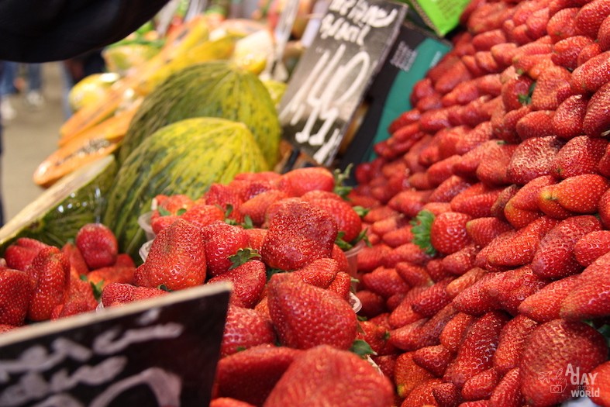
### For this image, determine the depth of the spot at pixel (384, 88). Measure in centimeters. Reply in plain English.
Roughly 112.6cm from the viewpoint.

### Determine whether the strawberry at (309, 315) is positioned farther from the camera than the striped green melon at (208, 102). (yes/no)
no

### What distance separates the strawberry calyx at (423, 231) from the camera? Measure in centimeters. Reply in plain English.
84.6cm.

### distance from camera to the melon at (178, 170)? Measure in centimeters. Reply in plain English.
Depth: 97.1cm.

